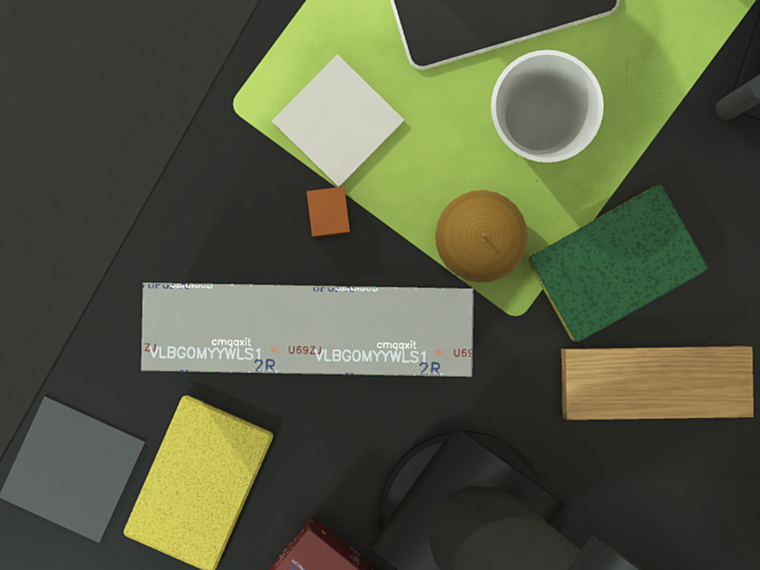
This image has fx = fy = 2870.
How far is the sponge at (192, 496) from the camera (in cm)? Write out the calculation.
Actual size ≈ 10.7 cm
Edges: (168, 553), (229, 412)
Apparent size = √((229 − 168)² + (553 − 412)²) = 154 px
Depth = focal length × actual size / apparent size = 2870 × 10.7 / 154 = 199.4 cm
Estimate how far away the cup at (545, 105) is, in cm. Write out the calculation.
Actual size ≈ 7.5 cm
Edges: (507, 66), (586, 146)
Apparent size = √((586 − 507)² + (146 − 66)²) = 112 px
Depth = focal length × actual size / apparent size = 2870 × 7.5 / 112 = 192.2 cm
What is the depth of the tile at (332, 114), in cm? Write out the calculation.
Actual size ≈ 6.6 cm
Edges: (304, 87), (371, 153)
Apparent size = √((371 − 304)² + (153 − 87)²) = 94 px
Depth = focal length × actual size / apparent size = 2870 × 6.6 / 94 = 201.5 cm
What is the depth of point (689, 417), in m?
1.973
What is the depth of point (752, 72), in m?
2.013
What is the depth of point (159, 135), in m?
2.962
